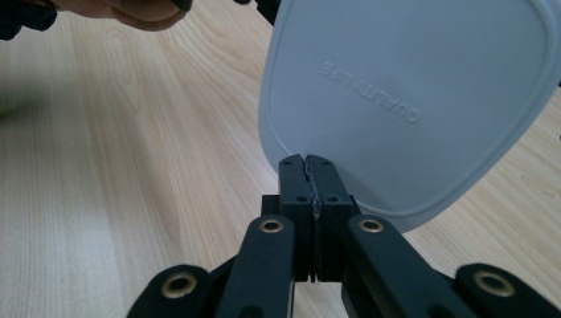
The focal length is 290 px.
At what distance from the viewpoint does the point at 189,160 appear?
245mm

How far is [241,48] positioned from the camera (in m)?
0.361

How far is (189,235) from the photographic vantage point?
203mm

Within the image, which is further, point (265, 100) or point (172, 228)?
point (172, 228)

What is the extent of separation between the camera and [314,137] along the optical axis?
0.373 feet

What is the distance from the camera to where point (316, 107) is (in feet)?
0.345

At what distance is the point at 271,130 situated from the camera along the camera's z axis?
13.3cm

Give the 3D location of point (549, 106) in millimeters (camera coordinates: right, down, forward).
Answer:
(315, -61, 334)

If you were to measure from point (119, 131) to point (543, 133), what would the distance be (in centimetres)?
42.7

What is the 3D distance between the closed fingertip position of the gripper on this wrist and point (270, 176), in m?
0.131

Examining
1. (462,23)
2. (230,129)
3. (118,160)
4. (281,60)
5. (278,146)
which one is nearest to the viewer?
(462,23)

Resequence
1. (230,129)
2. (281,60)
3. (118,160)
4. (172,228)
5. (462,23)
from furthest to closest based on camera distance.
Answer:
(230,129) > (118,160) > (172,228) > (281,60) > (462,23)

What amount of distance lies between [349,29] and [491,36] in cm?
3.6

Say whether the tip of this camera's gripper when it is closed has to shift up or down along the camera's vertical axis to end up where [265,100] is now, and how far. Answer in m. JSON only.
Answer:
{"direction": "up", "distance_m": 0.032}

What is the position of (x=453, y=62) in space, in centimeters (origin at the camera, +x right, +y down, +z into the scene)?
(4.6, -2.5, 7.6)

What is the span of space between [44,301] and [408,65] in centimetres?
22.7

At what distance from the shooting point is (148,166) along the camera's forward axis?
238 mm

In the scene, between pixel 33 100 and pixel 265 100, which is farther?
pixel 33 100

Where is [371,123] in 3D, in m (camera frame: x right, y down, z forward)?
(0.029, -0.011, 0.092)

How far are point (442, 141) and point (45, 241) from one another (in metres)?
0.240

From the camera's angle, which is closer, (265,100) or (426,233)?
(265,100)

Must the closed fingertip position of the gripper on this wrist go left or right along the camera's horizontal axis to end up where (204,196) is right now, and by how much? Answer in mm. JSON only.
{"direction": "left", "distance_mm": 68}

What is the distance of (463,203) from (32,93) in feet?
1.350

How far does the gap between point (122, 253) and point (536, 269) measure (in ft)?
0.962

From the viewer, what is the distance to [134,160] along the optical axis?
0.786 feet

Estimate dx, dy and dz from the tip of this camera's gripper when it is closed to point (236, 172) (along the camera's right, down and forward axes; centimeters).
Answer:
(-4.5, 0.5, 12.8)

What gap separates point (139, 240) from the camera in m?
0.198
